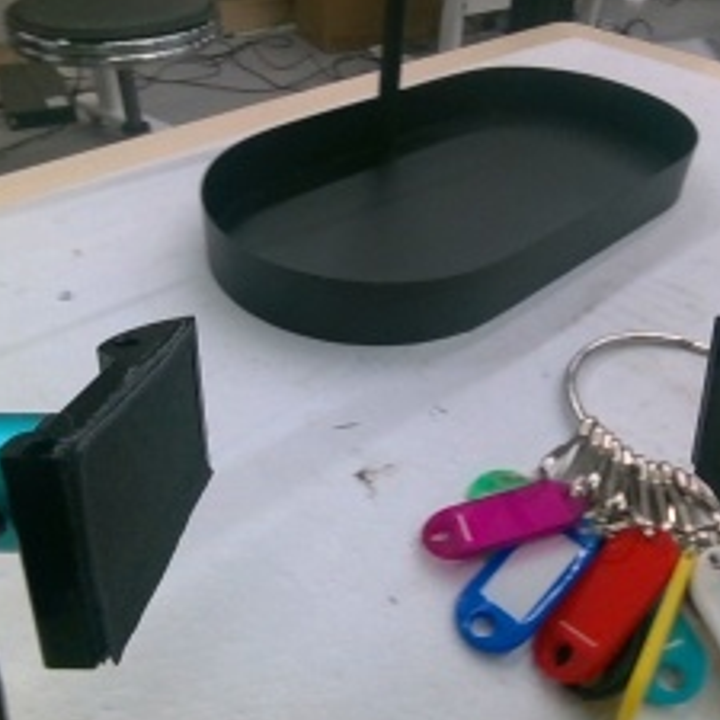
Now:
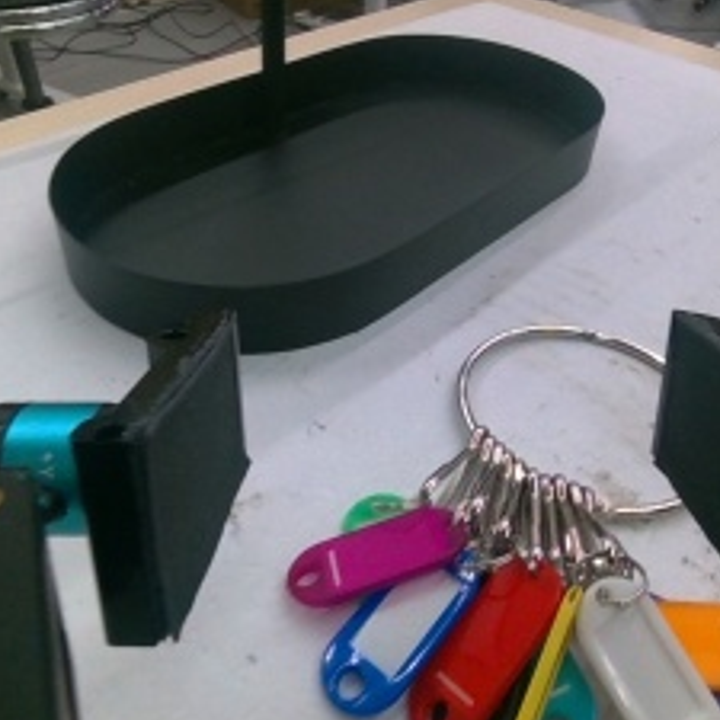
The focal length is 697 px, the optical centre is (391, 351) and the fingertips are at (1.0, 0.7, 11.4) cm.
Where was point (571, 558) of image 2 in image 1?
[680, 530]
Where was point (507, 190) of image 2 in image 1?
[604, 210]
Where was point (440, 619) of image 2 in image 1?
[562, 574]
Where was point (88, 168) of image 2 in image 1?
[230, 176]
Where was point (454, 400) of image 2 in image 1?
[562, 394]
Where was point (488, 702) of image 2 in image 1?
[609, 647]
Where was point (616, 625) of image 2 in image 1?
out of view
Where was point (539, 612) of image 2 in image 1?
[655, 572]
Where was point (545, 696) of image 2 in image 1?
[661, 645]
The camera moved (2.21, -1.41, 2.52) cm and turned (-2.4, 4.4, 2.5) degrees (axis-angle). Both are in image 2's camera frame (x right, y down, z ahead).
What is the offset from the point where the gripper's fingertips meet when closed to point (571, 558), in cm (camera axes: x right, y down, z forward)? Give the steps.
Match in image 1: (680, 530)
Lens distortion: small
With the camera's turn undone = (680, 530) rotated by (2.4, -4.4, -2.5) degrees = (623, 484)
Shift in y = 484 - 558 = -74 px
Pixels from centre = 484 - 351 = 133 px
Depth = (focal length · move down - pixels from centre · move ahead) / shift = (697 · (-1.41) - 133 · 2.52) / (-74) = (-982.77 - 335.16) / (-74) = -1317.93 / (-74) = 17.8 cm
Right of the camera = (x - centre x) · depth / focal length = (571 - 391) · 17.8 / 697 = 4.6 cm
Down from the camera = (y - centre y) · depth / focal length = (558 - 351) · 17.8 / 697 = 5.3 cm
From the fingertips = (right, down, depth) - fingertips = (4.6, 5.3, 17.8) - (1.0, 0.7, 11.4) = (3.6, 4.6, 6.4) cm
Would closing now pinch that exact spot? no
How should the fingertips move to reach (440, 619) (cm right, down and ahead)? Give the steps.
Match in image 1: (562, 574)
Lens distortion: small
With the camera's turn undone = (562, 574) rotated by (2.4, -4.4, -2.5) degrees = (513, 533)
Shift in y = 533 - 619 = -86 px
Pixels from centre = 533 - 351 = 182 px
Depth = (focal length · move down - pixels from centre · move ahead) / shift = (697 · (-1.41) - 182 · 2.52) / (-86) = (-982.77 - 458.64) / (-86) = -1441.41 / (-86) = 16.8 cm
Right of the camera = (x - centre x) · depth / focal length = (440 - 391) · 16.8 / 697 = 1.2 cm
Down from the camera = (y - centre y) · depth / focal length = (619 - 351) · 16.8 / 697 = 6.5 cm
From the fingertips = (right, down, depth) - fingertips = (1.2, 6.5, 16.8) - (1.0, 0.7, 11.4) = (0.2, 5.8, 5.4) cm
Would closing now pinch that exact spot? no
